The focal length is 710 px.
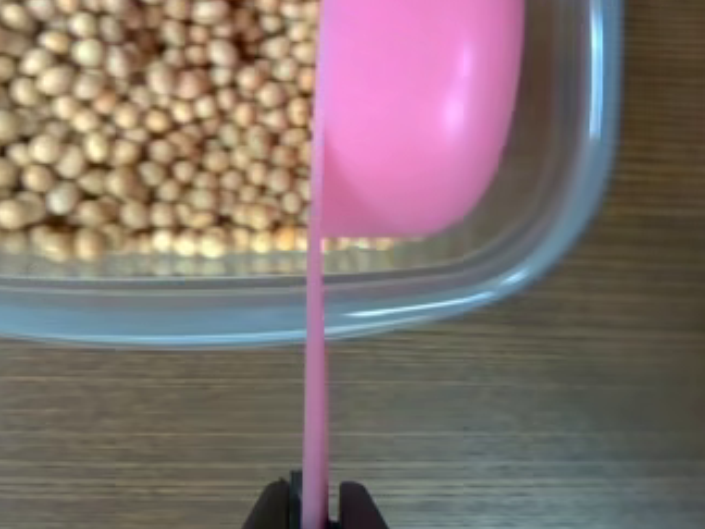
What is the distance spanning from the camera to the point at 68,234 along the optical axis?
155 mm

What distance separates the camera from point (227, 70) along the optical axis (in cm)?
17.2

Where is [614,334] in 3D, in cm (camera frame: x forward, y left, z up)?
(23.9, -8.7, -2.3)

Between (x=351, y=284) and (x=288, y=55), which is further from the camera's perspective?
(x=288, y=55)

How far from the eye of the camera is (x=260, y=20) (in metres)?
0.174

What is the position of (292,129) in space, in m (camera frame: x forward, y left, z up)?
(0.175, 0.015, 0.034)

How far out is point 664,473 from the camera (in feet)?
0.818

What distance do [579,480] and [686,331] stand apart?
6.2 cm

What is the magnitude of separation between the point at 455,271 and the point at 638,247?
0.114 metres

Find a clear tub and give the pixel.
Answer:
[584,127]

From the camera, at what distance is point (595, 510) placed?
0.244 metres

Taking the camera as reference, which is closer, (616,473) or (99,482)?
(99,482)

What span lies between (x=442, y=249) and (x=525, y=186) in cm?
2.3

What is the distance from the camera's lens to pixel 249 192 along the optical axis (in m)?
0.173

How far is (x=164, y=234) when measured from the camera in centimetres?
16.3

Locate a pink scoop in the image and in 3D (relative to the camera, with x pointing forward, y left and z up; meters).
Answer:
(416, 53), at (0.114, -0.010, 0.034)

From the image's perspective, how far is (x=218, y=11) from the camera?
16.7cm

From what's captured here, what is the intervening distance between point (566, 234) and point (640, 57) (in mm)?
113

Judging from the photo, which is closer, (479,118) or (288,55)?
(479,118)
